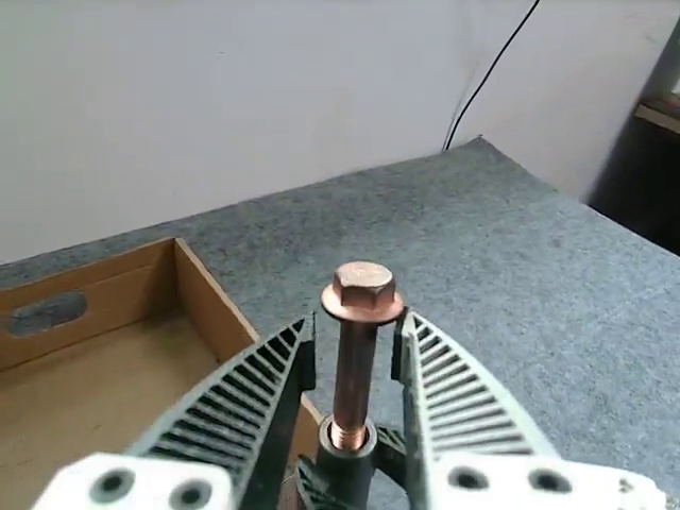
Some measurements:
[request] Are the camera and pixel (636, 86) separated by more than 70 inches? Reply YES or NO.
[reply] NO
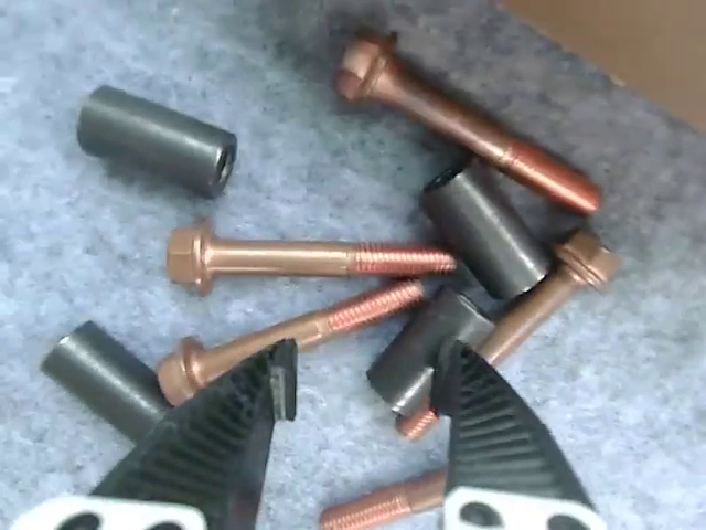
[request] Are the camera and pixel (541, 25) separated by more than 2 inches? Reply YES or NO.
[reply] YES
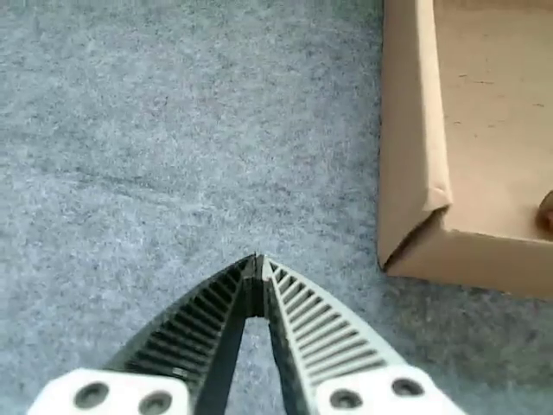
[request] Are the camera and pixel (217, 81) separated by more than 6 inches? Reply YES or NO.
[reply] YES
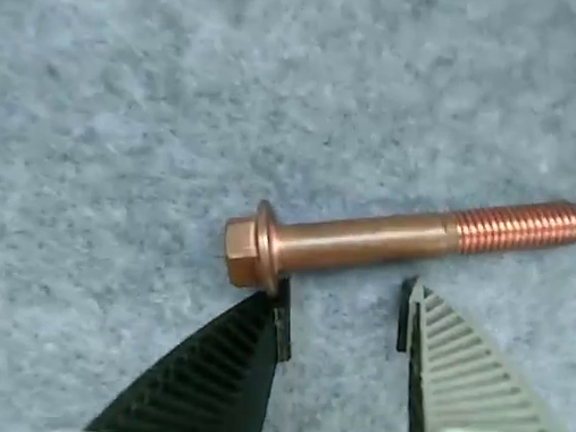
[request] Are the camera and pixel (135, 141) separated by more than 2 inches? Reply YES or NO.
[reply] YES
